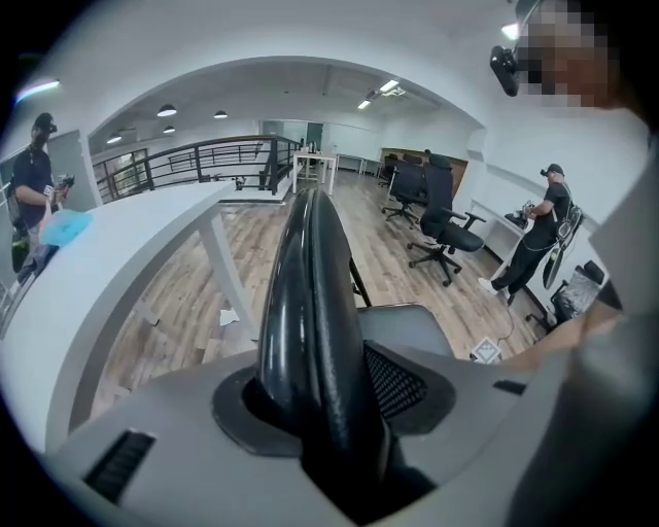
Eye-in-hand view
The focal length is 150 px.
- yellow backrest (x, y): can't see any yellow backrest
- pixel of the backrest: (438, 187)
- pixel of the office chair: (449, 232)
